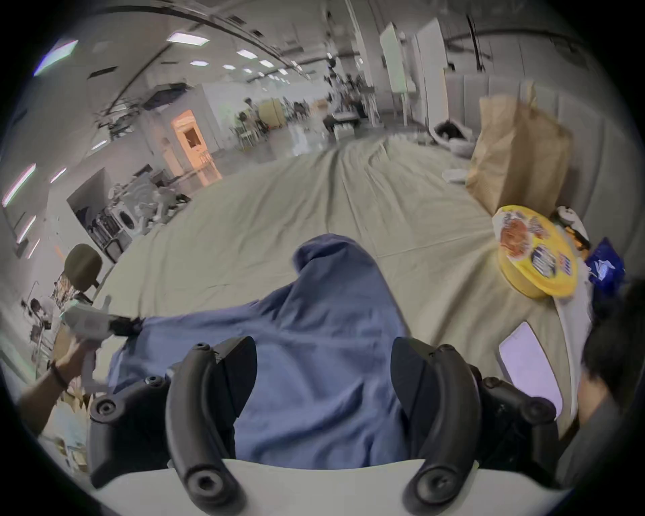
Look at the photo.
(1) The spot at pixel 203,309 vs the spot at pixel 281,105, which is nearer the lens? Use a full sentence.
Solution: The spot at pixel 203,309 and the spot at pixel 281,105 differ in depth, and the closer of them is the spot at pixel 203,309.
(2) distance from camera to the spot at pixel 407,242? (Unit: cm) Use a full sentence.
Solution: The spot at pixel 407,242 has a depth from the camera of 31.3 centimetres.
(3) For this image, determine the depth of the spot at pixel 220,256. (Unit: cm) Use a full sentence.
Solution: Relative to the camera, the spot at pixel 220,256 sits at a depth of 42.0 centimetres.
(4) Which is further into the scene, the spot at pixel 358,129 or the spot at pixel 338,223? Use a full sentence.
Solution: Out of the spot at pixel 358,129 and the spot at pixel 338,223, the one further from the camera is the spot at pixel 358,129.
